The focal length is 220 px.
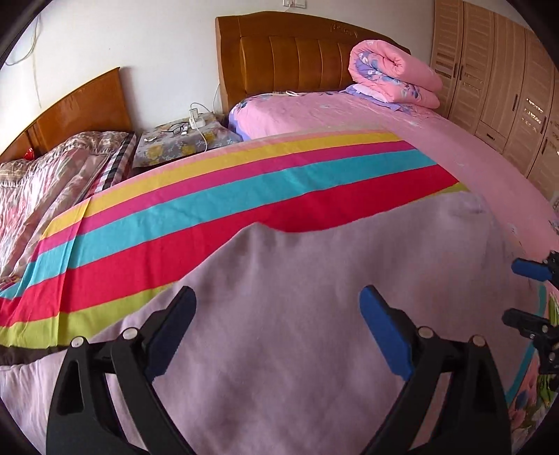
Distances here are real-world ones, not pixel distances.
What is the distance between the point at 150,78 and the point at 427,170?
4.690ft

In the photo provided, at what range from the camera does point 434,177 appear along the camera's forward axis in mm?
319

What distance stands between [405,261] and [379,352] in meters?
0.096

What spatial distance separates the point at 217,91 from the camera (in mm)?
1140

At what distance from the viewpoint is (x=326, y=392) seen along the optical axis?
118 millimetres

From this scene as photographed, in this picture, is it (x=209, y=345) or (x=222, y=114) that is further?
(x=222, y=114)

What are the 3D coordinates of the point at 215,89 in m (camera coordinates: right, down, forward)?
(-0.407, -0.893, 1.124)

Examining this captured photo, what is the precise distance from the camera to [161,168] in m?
0.322

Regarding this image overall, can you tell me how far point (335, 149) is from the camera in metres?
0.357

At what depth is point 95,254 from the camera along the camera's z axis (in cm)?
20.1

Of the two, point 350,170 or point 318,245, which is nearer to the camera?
point 318,245

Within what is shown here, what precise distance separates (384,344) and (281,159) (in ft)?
0.993

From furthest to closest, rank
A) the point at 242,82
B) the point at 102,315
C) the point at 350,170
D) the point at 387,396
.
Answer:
1. the point at 242,82
2. the point at 350,170
3. the point at 102,315
4. the point at 387,396

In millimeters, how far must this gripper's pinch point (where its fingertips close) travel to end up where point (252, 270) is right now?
53

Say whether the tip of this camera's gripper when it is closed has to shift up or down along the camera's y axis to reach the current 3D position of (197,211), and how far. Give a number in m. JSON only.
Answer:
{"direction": "up", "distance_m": 0.056}

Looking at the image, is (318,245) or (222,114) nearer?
(318,245)

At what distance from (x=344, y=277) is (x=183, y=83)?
140.7 cm

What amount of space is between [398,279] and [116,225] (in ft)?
1.126

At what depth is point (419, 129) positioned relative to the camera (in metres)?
0.807

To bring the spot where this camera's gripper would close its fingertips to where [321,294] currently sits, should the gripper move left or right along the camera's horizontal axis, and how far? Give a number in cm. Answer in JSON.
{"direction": "right", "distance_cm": 3.6}

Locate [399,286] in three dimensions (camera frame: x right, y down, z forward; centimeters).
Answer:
(11.1, 5.2, 17.0)

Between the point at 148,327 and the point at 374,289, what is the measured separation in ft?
0.361

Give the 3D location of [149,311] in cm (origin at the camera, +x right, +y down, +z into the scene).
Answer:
(-10.2, 6.5, 13.9)

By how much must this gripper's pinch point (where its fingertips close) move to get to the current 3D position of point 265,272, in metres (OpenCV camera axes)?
(-0.011, 0.002, 0.049)

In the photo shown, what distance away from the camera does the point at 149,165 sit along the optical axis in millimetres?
882

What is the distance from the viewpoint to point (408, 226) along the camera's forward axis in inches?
8.37

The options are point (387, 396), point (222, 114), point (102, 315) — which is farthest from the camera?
point (222, 114)
